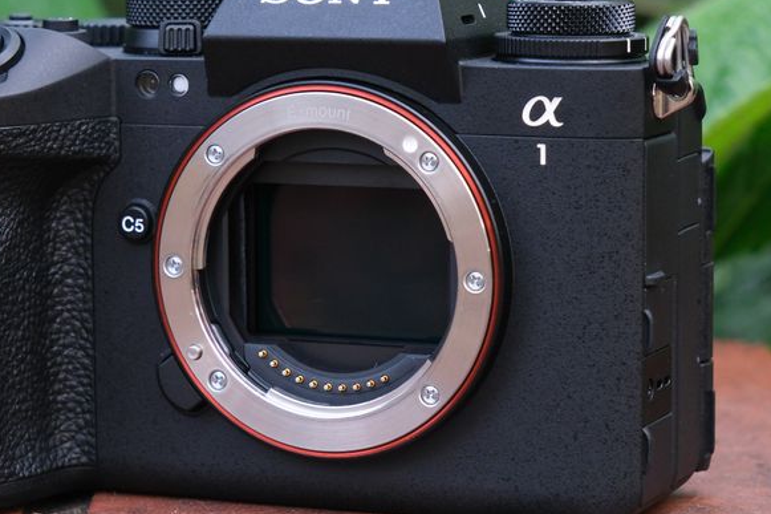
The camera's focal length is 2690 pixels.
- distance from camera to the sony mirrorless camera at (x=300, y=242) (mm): 448
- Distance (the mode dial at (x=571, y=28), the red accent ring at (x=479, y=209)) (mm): 32
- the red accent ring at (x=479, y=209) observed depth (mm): 425
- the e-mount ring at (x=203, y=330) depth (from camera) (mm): 448
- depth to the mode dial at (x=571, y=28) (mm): 422
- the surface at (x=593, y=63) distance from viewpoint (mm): 419
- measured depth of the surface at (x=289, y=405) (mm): 444
